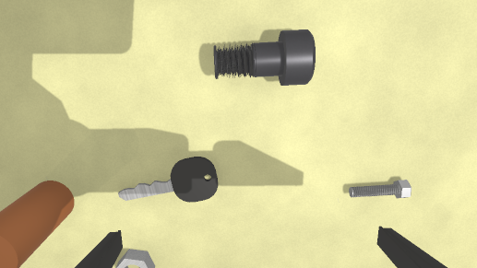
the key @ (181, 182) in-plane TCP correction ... 3 cm to the left / 0 cm up
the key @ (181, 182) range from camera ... 18 cm
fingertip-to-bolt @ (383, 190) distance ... 9 cm
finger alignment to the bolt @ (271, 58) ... 1 cm to the right / 7 cm up
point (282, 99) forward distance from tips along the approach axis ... 5 cm
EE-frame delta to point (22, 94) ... 11 cm to the left / 5 cm up / 5 cm forward
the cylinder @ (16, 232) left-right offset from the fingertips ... 10 cm to the left
